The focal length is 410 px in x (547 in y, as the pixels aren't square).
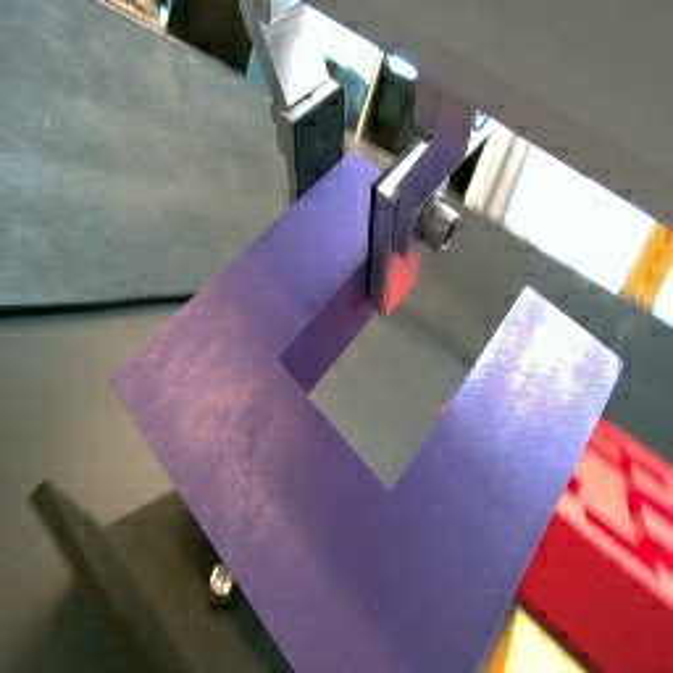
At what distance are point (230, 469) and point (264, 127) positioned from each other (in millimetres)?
477

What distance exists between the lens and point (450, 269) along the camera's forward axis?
0.56 meters

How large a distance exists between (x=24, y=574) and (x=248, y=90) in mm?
458

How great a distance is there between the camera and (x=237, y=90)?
48.6cm

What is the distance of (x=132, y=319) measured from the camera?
1.023 feet

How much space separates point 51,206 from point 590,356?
32.3cm

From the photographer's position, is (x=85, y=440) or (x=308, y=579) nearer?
(x=308, y=579)

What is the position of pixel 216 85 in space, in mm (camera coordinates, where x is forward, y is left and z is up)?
(457, 126, 211)

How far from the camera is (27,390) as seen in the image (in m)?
0.22

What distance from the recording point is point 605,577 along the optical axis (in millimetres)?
229

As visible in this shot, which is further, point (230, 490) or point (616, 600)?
point (616, 600)

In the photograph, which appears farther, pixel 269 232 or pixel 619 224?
pixel 619 224

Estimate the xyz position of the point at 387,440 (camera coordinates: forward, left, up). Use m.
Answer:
(0.336, -0.048, -0.064)

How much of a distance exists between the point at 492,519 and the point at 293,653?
1.89 inches

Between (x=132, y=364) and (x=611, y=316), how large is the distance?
0.54m

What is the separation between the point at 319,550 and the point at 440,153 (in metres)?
0.08

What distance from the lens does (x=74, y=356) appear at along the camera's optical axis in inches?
9.99

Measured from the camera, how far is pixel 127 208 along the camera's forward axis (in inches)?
13.04

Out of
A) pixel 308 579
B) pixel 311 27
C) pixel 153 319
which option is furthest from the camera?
pixel 153 319

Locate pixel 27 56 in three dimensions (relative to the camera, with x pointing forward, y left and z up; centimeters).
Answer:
(29.4, 21.8, 15.1)

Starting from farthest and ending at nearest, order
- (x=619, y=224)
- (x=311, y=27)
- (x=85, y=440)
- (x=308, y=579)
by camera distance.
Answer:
(x=619, y=224)
(x=85, y=440)
(x=311, y=27)
(x=308, y=579)

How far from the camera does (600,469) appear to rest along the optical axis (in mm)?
350

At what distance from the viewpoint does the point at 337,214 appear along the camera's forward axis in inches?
5.30
